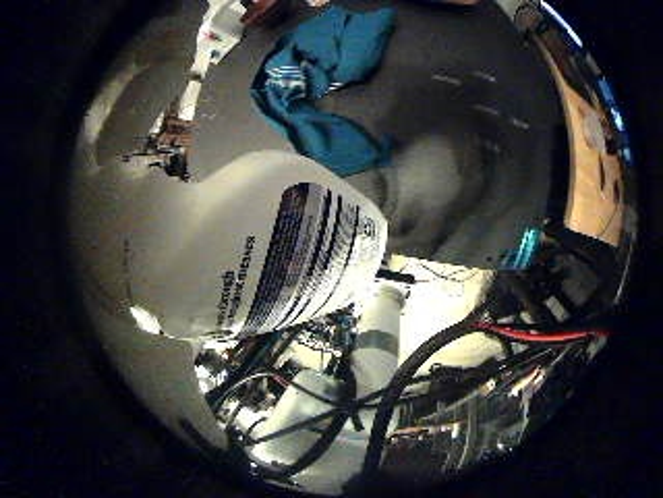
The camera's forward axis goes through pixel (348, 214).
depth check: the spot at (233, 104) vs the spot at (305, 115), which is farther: The spot at (233, 104)
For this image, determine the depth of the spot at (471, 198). 8.7 inches
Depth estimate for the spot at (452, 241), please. 9.5 inches
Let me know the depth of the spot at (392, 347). 8.8 inches
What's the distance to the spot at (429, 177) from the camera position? 9.3 inches
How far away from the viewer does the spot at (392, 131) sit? 9.4 inches
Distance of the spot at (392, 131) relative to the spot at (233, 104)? 18.4 inches
